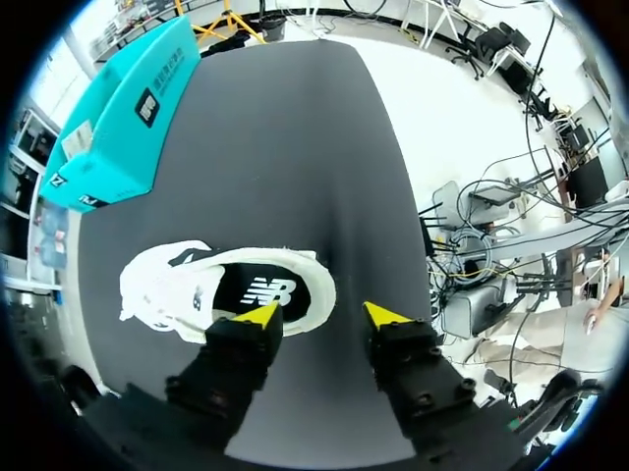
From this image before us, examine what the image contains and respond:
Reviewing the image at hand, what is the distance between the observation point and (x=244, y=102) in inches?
11.74

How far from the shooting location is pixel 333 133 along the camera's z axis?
0.970 feet

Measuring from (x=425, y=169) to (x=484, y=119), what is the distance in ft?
4.29

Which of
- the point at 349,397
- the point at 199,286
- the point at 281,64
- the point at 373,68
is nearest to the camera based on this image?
the point at 199,286

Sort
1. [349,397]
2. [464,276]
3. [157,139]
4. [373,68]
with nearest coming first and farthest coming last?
[349,397]
[157,139]
[464,276]
[373,68]

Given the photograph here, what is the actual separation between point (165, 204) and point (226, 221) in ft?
0.38

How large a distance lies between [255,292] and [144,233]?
221mm

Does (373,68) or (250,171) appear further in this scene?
(373,68)

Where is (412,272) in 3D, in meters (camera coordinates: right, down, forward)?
(0.125, 0.060, 0.263)

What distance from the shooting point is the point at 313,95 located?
1.021ft

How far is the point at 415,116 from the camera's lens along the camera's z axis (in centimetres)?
125.9

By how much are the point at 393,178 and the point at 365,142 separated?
0.07 meters

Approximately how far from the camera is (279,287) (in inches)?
7.99

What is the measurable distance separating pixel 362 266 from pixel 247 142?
244mm

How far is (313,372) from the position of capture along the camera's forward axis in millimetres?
223

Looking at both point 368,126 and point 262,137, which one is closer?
point 262,137

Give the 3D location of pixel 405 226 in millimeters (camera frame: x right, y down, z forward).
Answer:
(118, -4, 276)

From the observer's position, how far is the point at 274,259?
16.9 cm

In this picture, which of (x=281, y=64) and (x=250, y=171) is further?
(x=281, y=64)

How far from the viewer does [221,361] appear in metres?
0.06

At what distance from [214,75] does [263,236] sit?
389 millimetres

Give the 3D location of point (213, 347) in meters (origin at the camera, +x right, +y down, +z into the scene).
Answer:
(-0.048, 0.053, 0.071)

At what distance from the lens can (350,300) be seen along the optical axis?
248mm
